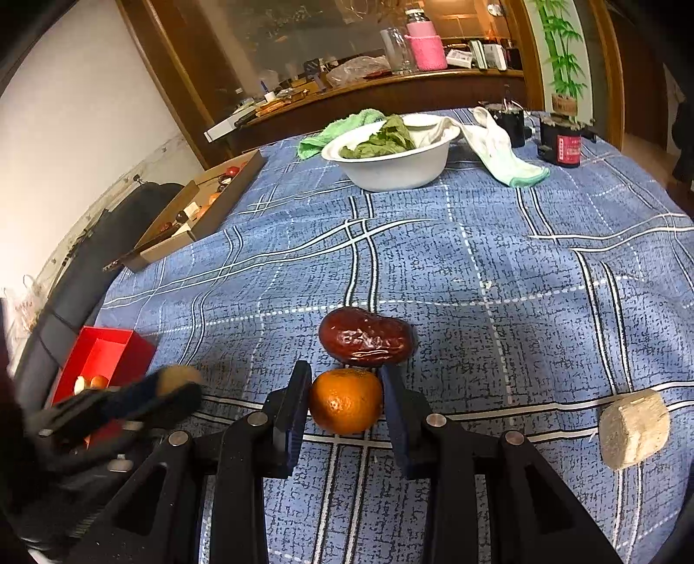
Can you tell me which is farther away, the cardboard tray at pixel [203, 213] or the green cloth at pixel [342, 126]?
the green cloth
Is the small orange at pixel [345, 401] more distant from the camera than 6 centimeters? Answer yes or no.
yes
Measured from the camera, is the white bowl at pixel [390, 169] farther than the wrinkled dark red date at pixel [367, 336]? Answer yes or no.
yes
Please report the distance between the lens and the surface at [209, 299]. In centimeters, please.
23 centimeters
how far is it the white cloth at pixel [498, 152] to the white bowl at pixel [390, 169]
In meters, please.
0.12 meters
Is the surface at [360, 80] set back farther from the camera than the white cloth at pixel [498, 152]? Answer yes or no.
yes
